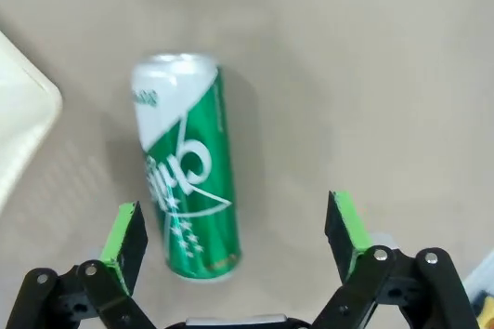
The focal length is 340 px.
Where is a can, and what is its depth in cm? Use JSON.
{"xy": [176, 87], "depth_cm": 16.6}
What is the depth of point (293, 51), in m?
0.21
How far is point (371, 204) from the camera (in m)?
0.24
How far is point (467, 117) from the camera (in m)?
0.22
